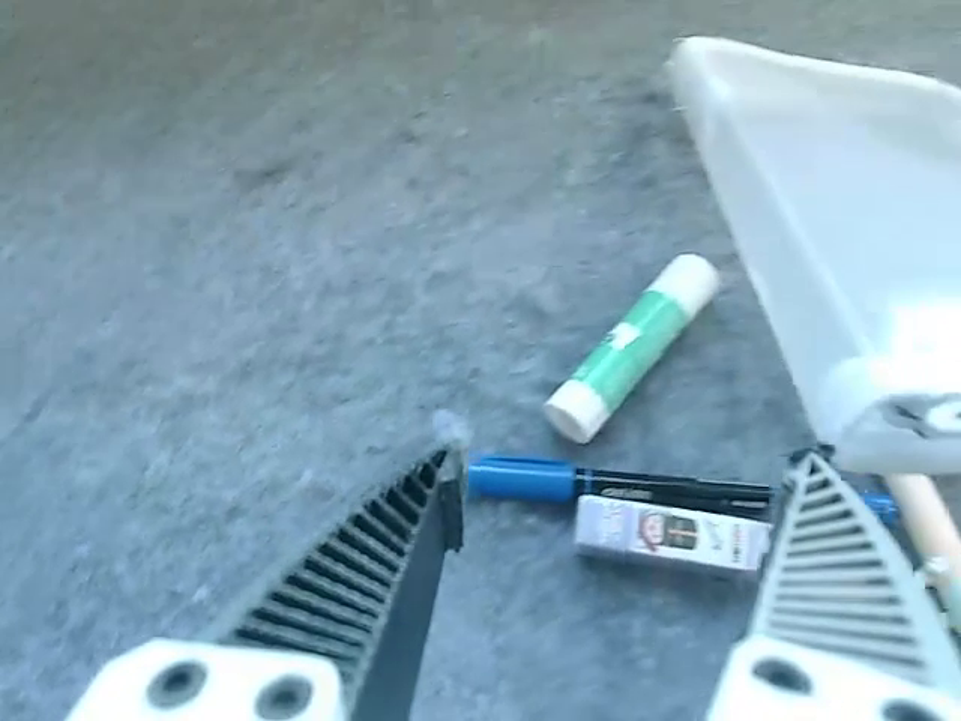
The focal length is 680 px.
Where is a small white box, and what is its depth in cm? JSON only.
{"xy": [671, 535], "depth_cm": 20.8}
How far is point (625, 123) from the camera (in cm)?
31.6
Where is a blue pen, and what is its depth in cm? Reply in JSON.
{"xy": [631, 484], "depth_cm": 22.4}
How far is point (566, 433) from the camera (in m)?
0.24
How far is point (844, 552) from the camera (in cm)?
9.1
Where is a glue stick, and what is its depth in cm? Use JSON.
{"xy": [631, 346], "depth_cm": 23.8}
